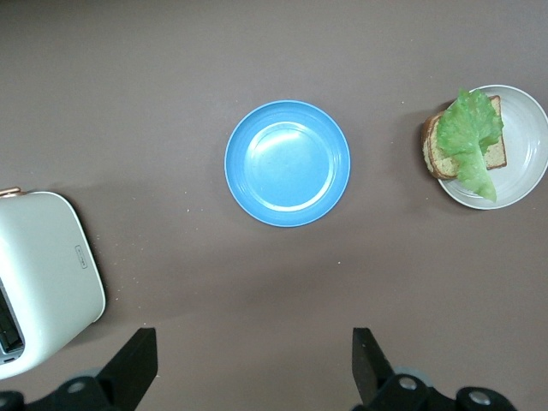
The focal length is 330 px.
Q: Which side of the fingers is the slice on, and how far over? Measure in centimetres. Return JSON. Count right as positive.
A: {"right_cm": 26.3}
Q: Which side of the fingers is the blue plate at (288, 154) on, and how far over? Measure in centimetres. Return JSON. Use signs: + is right.
A: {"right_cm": 2.8}
Q: Which side of the fingers is the cream toaster on, and how far over? Measure in centimetres. Return JSON. Use signs: + is right.
A: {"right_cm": -28.4}
Q: From this vantage point, how far off is the cream toaster? Measure in centimetres. Return JSON.
A: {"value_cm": 43.1}
Q: The slice: still ahead of the fingertips after they advance 86cm in the direction they face? Return JSON.
A: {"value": false}
Q: How far does the camera sit from the blue plate? Measure in centimetres. Return JSON.
A: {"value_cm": 53.4}
